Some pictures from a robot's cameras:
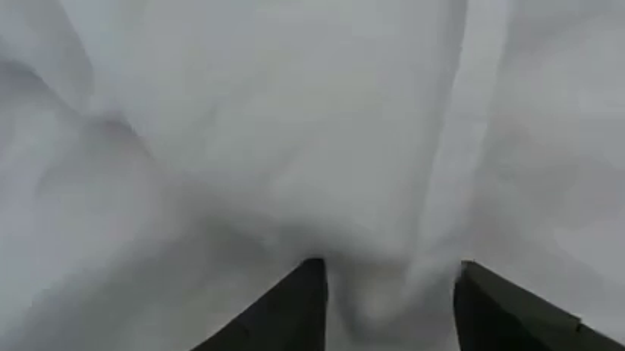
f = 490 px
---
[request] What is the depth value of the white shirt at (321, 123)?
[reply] 5.1 inches
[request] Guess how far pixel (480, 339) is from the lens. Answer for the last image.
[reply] 3.4 inches
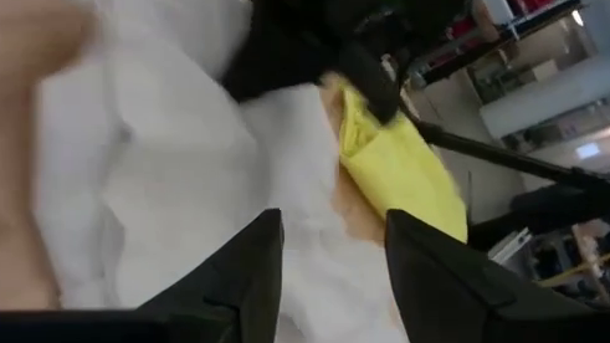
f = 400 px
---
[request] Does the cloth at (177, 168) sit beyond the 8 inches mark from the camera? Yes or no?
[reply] yes
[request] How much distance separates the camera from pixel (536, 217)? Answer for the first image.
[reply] 5.0 inches
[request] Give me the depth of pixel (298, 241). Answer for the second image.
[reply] 12.8 inches
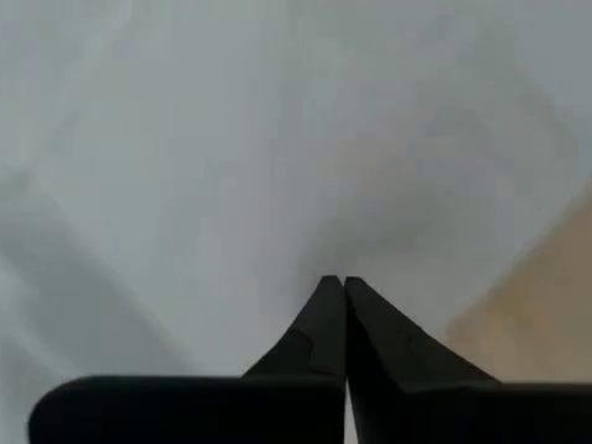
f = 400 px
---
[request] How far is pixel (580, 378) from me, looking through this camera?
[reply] 4.7 inches
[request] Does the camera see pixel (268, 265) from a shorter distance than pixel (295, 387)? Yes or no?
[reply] no
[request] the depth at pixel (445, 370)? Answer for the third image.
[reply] 2.3 inches
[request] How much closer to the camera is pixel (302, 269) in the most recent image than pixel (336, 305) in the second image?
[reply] 7.5 inches
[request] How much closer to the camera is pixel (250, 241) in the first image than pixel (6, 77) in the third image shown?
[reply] 2.5 inches
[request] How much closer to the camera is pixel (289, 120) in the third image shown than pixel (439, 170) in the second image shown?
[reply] 17.0 inches
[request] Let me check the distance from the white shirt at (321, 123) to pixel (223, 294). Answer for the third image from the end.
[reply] 2.0 inches
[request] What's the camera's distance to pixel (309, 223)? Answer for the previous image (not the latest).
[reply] 13.4 inches
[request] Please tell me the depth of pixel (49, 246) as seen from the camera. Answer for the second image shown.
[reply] 7.1 inches
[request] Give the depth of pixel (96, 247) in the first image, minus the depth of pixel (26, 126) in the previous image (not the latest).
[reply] -2.7 inches
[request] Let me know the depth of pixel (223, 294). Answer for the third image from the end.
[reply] 5.0 inches
